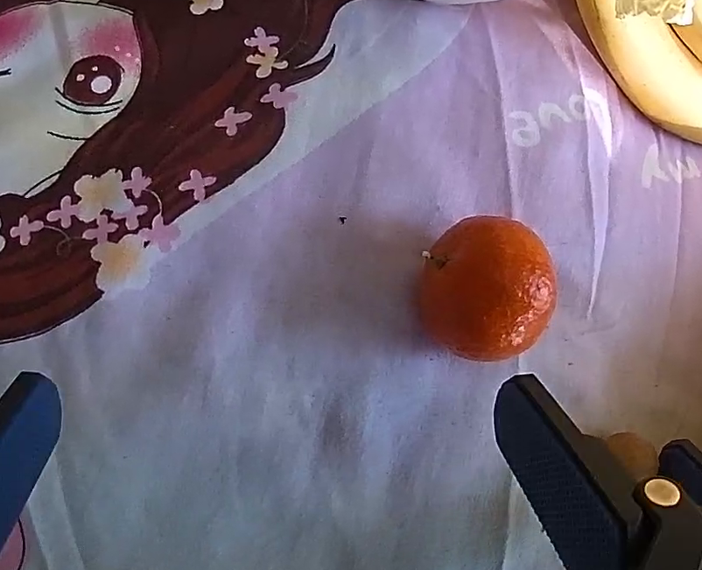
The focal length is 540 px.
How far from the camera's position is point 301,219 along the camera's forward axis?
0.518ft

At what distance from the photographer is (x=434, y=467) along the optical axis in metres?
0.15

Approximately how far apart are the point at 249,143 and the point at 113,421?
0.09 metres

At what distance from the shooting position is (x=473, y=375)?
0.526 ft

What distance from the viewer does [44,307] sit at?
13.5 centimetres

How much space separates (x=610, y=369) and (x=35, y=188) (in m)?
0.20

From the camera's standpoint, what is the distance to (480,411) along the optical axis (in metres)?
0.16

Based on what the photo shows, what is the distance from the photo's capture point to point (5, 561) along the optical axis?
0.12 m

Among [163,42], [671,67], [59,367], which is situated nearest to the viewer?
[59,367]

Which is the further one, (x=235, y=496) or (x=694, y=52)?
(x=694, y=52)

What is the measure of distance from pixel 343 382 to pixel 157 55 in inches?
4.72

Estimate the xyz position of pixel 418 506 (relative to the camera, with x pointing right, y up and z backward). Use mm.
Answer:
(21, -65, -149)

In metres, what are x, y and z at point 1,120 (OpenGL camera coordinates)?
(-0.113, 0.052, -0.142)

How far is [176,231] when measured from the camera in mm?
149

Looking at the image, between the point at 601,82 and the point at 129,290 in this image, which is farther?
the point at 601,82

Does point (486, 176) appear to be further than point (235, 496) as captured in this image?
Yes

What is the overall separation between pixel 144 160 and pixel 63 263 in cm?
4.0

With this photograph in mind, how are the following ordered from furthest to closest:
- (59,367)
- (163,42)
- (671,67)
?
(671,67) > (163,42) > (59,367)

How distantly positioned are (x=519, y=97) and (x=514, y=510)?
142mm

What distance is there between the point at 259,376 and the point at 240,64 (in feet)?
0.33

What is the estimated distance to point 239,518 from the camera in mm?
137

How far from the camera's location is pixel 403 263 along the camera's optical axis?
162 mm

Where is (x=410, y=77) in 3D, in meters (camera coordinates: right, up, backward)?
(0.022, 0.071, -0.176)
